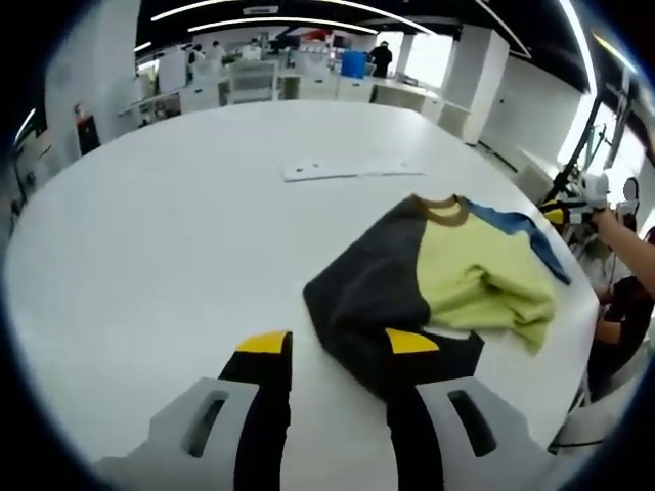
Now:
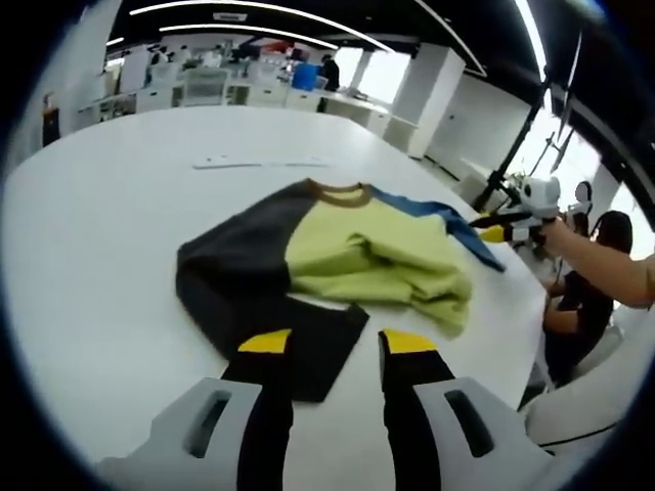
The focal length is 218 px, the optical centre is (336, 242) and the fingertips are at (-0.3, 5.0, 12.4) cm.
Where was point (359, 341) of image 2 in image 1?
[477, 365]
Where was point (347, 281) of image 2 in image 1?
[468, 312]
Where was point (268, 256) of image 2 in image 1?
[406, 292]
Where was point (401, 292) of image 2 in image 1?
[506, 319]
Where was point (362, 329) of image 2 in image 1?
[479, 355]
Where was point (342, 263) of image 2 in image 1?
[465, 295]
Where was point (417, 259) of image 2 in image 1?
[521, 288]
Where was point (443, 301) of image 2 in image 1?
[535, 324]
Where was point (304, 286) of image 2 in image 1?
[438, 320]
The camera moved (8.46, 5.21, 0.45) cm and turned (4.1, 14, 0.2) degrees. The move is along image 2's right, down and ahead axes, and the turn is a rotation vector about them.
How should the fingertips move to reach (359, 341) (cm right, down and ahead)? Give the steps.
In image 1: (477, 365)
Lens distortion: too large to triangulate
Estimated depth ≈ 18.6 cm
Right of the camera ≈ 2.2 cm
Down from the camera ≈ 9.2 cm
Offset = (right, down, depth) - fingertips = (2.2, 9.2, 18.6) - (-0.3, 5.0, 12.4) = (2.5, 4.2, 6.2) cm
Would the fingertips close on that exact spot? no
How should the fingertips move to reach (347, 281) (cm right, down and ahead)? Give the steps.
In image 1: (468, 312)
Lens distortion: too large to triangulate
Estimated depth ≈ 22.0 cm
Right of the camera ≈ 1.1 cm
Down from the camera ≈ 4.1 cm
Offset = (right, down, depth) - fingertips = (1.1, 4.1, 22.0) - (-0.3, 5.0, 12.4) = (1.4, -0.9, 9.6) cm
Would the fingertips close on that exact spot? no
